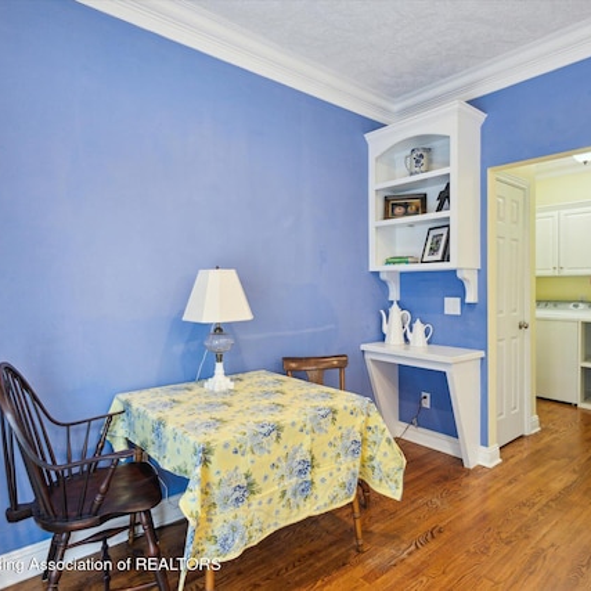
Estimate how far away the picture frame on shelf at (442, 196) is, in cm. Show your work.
Opposite edges: (446, 183), (445, 210)
Physical size ≈ 19.8 cm
Apparent size = √((446 - 445)² + (210 - 183)²) = 27 px
Focal length ≈ 440 px
Distance = focal length · physical size / apparent size = 440 · 19.8 / 27 = 322.7 cm
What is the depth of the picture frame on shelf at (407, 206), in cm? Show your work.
Opposite edges: (383, 207), (426, 204)
Physical size ≈ 33.9 cm
Apparent size = √((426 - 383)² + (207 - 204)²) = 43 px
Distance = focal length · physical size / apparent size = 440 · 33.9 / 43 = 346.9 cm
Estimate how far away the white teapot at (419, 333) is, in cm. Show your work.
Opposite edges: (418, 318), (418, 347)
Physical size ≈ 22.5 cm
Apparent size = 347 - 318 = 29 px
Distance = focal length · physical size / apparent size = 440 · 22.5 / 29 = 341.4 cm
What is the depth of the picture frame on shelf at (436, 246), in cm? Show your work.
Opposite edges: (435, 226), (435, 262)
Physical size ≈ 26.8 cm
Apparent size = 262 - 226 = 36 px
Distance = focal length · physical size / apparent size = 440 · 26.8 / 36 = 327.6 cm
